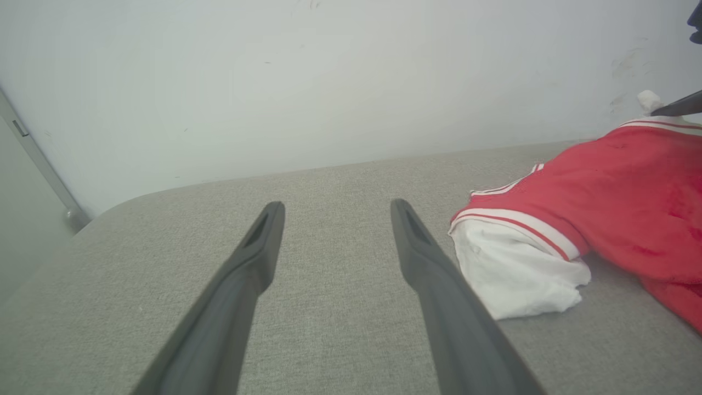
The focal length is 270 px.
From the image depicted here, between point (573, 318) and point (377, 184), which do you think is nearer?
point (573, 318)

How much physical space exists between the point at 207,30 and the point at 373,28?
316 mm

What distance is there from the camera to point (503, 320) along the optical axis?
0.204 metres

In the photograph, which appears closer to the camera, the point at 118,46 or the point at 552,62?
the point at 118,46

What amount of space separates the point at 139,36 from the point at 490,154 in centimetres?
67.4

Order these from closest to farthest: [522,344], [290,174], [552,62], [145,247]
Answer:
[522,344] < [145,247] < [290,174] < [552,62]

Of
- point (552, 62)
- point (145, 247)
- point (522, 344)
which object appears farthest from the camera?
point (552, 62)

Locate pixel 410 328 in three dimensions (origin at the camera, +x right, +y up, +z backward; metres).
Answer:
(0.048, -0.106, -0.204)

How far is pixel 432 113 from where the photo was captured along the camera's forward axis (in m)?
0.616

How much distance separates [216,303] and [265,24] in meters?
0.565

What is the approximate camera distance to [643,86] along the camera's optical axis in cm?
63.2

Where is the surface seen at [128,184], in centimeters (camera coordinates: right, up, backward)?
(-53.4, 1.5, -63.4)

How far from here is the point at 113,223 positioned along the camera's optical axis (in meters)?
0.379

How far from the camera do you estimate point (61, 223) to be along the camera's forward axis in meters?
0.603

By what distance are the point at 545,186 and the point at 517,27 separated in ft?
1.585

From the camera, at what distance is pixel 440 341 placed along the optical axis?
2.43 inches

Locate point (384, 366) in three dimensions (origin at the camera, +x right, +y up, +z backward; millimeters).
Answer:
(25, -123, -185)

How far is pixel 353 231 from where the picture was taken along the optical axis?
0.977ft

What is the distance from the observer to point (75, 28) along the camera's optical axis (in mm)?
461

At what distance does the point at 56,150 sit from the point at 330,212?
69.3cm

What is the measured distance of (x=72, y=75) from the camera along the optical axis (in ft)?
1.643

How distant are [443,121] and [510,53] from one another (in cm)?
19.7

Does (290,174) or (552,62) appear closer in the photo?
(290,174)
